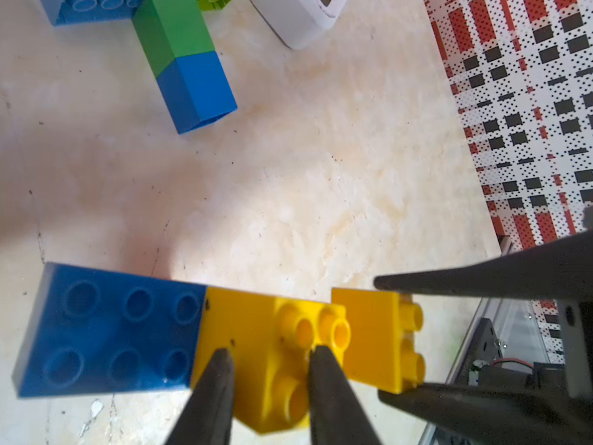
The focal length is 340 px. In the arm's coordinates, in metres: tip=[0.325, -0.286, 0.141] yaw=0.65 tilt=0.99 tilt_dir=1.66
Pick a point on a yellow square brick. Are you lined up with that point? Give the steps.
Yellow square brick: pixel (262, 347)
Where the gripper would land if lowered vertically: (269, 366)
Gap right in the picture ≈ -0.005 m
Gap up in the picture ≈ 0.005 m
Picture right, in the arm's axes = (cos(yaw), sin(yaw)) = (cos(0.65), sin(0.65)) = (0.796, 0.605)
Picture up, in the arm's axes = (-sin(yaw), cos(yaw)) = (-0.605, 0.796)
Move = gap right * picture right + gap up * picture up = -0.005 * (0.796, 0.605) + 0.005 * (-0.605, 0.796) = (-0.007, 0.001) m
New position = tip + move = (0.325, -0.286) + (-0.007, 0.001) = (0.318, -0.285) m
Length of the move = sqrt((-0.007)^2 + 0.001^2) = 0.007 m
Lined up (within 0.02 m)? 0.007 < 0.02, so yes
